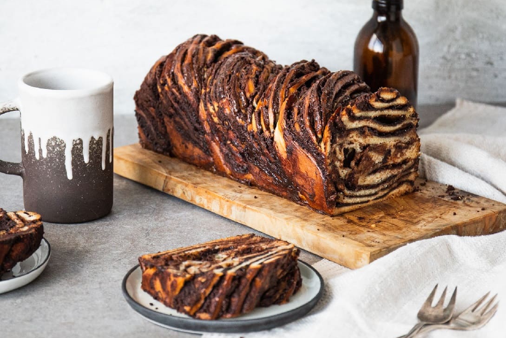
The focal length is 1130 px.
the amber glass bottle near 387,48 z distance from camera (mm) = 1148
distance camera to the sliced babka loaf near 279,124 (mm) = 973
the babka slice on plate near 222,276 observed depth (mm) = 782
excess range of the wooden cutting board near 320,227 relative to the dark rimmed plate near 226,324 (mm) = 148
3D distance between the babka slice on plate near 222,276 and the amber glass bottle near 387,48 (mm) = 436
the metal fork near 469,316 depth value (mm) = 808
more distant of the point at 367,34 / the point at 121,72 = point at 121,72
